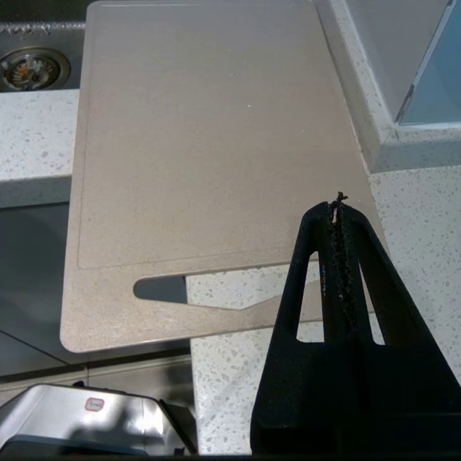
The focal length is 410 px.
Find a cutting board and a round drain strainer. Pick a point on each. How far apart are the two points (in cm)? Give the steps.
Cutting board: at (218, 146), depth ~ 36.0 cm
Round drain strainer: at (32, 69), depth ~ 64.5 cm
Gap in the image plane ~ 39.2 cm
Depth gap = 64.5 - 36.0 = 28.5 cm
Distance = sqrt(gap in the image plane**2 + depth gap**2) = sqrt(39.2**2 + 28.5**2) = 48.5 cm
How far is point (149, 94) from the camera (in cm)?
37.5
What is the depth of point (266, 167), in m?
0.358
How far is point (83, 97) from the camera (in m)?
0.363
